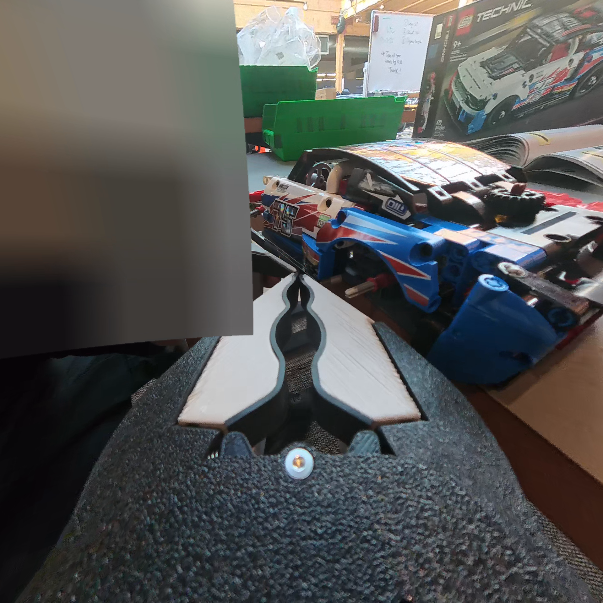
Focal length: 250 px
<question>How much farther from the camera is the point at (176, 355) than the point at (446, 192), in m? Tell me briefly.</question>
<answer>0.314 m, approximately.</answer>
<question>Now find how far the point at (361, 349) is from the point at (265, 323). Give it in m. Tell me briefly.</question>
<answer>Just about 0.037 m.</answer>
<question>Is the point at (265, 323) at less than 0.22 m from the camera?</question>
<answer>Yes</answer>
<question>How far back from the lens is the point at (361, 349), in m? Answer in a sentence.</question>
<answer>The point at (361, 349) sits about 0.085 m away.</answer>
